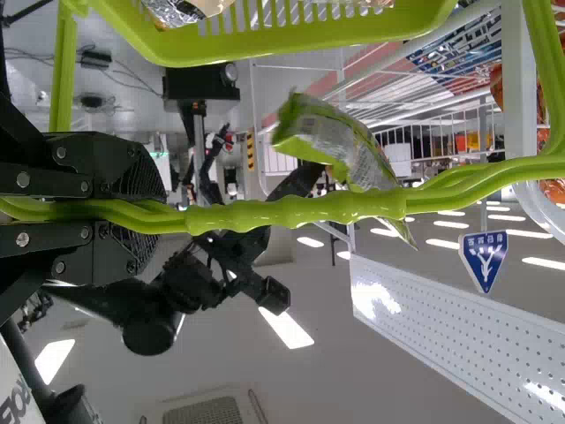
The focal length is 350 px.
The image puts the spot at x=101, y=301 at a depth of 48.3 cm.
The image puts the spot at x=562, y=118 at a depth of 15.3 cm.
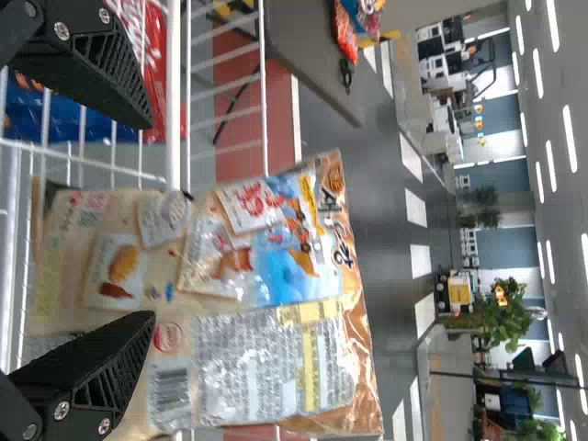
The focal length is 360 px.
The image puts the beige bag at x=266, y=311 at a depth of 19.2 cm.
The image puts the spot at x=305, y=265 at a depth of 20.2 cm.
